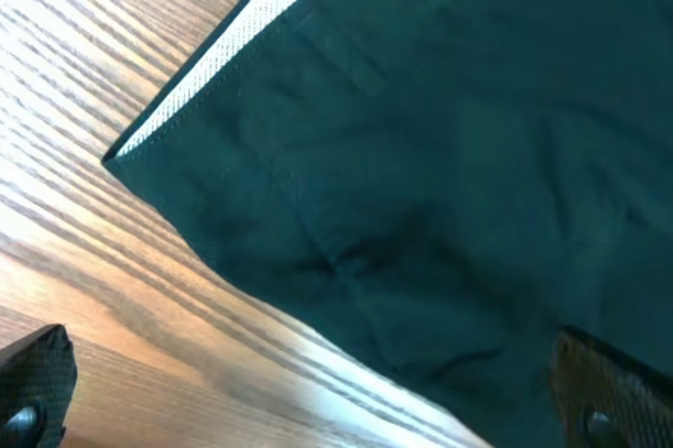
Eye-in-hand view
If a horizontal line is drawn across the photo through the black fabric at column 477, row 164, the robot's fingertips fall below it.
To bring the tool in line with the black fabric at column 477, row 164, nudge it right.
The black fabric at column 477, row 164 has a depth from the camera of 23.9 cm.
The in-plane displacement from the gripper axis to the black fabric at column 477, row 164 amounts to 7.9 cm to the right and 2.8 cm down.
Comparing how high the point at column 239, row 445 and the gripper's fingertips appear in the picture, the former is lower.
